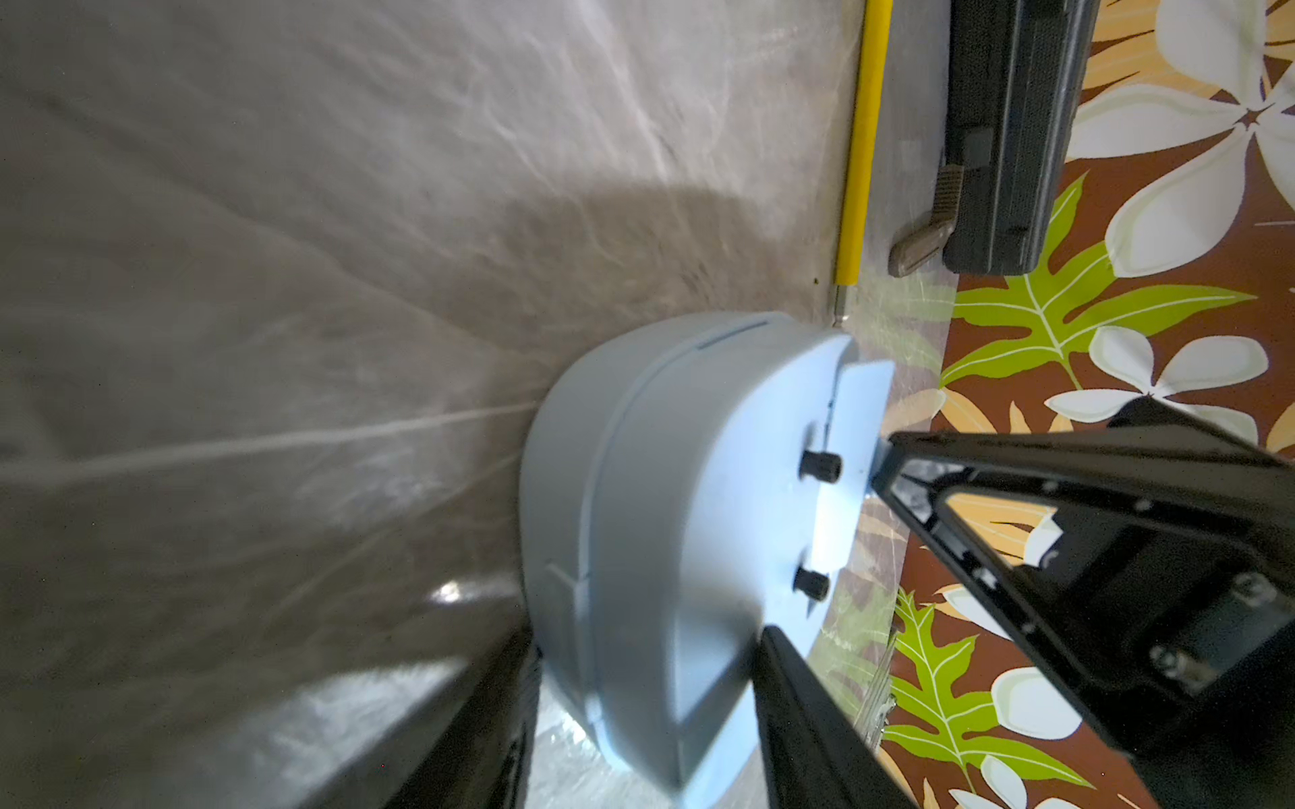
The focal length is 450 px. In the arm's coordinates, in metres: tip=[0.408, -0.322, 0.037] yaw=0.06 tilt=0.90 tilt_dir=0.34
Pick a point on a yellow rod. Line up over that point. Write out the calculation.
Yellow rod: at (870, 105)
Going straight down, the gripper lands at: (645, 657)
Error right in the image ≈ 0.151 m
Error up in the image ≈ 0.133 m
Image right, in the arm's axes = (cos(yaw), sin(yaw)) = (cos(0.06), sin(0.06)) = (0.998, 0.060)
Image up, in the arm's axes = (-sin(yaw), cos(yaw)) = (-0.060, 0.998)
Move = error right × image right + error up × image up = 0.151 × (0.998, 0.060) + 0.133 × (-0.060, 0.998) = (0.143, 0.142) m
Goal = tip + move = (0.408, -0.322) + (0.143, 0.142) = (0.551, -0.180) m
Distance to move = √(0.143² + 0.142²) = 0.202 m
Lined up before the move (within 0.02 m)? 0.202 ≥ 0.02, so no
